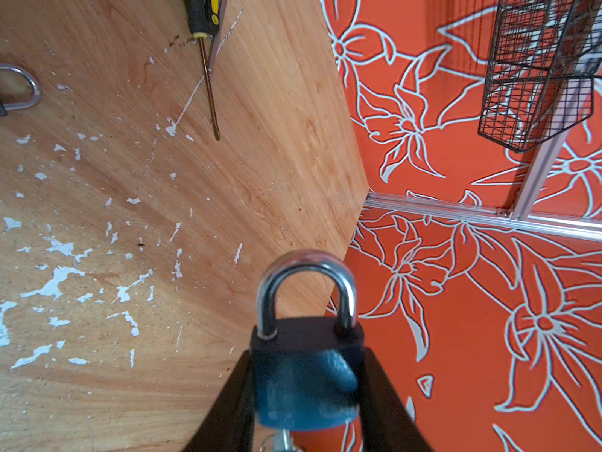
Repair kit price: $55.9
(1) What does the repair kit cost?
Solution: It costs $55.9.
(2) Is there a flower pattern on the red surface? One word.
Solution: Yes
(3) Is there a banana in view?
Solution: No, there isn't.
(4) Quick one: depth of the blue padlock at (x=304, y=376)? Use inches. No need to be exact.
Solution: 3
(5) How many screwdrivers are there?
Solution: There is one screwdriver.
